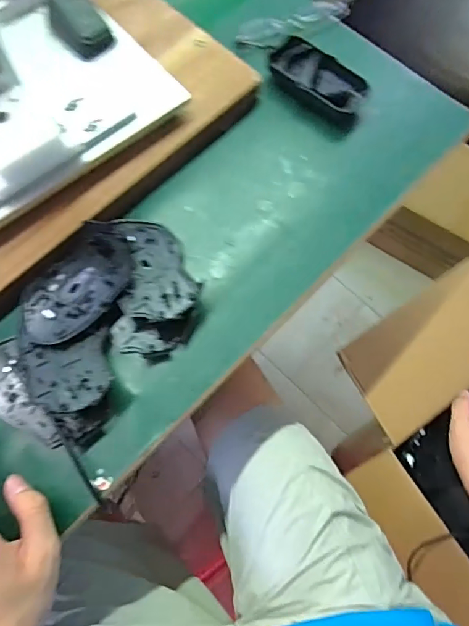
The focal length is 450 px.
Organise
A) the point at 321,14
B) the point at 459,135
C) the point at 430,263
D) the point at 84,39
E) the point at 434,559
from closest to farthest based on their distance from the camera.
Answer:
the point at 84,39 < the point at 459,135 < the point at 321,14 < the point at 434,559 < the point at 430,263

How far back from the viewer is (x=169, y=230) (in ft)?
1.400

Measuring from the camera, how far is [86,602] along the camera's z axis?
1.577 feet

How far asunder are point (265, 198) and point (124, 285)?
169 mm

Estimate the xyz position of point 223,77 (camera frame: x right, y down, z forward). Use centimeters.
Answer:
(-1.2, -23.9, 45.6)

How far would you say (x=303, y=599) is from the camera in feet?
1.532

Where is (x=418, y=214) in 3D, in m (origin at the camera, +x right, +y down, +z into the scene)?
(0.436, -0.234, 1.066)

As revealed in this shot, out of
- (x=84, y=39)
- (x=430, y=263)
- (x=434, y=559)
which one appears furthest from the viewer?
(x=430, y=263)

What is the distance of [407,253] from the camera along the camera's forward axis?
116.4 cm

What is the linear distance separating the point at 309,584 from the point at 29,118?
0.518 meters

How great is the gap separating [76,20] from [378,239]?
939 millimetres

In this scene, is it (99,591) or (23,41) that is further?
(99,591)

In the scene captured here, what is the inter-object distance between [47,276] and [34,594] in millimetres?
245

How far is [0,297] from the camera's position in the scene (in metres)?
0.386

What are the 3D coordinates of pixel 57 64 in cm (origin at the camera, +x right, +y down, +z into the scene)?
(-16.6, -23.3, 42.1)

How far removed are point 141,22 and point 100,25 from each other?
0.277ft

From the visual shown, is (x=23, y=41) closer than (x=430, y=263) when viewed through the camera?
Yes

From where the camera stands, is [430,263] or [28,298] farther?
[430,263]

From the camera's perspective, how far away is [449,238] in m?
1.072

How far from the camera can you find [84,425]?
0.372m

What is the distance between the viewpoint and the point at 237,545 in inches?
20.68

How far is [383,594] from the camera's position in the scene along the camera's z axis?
0.474 m

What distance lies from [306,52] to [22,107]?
293mm
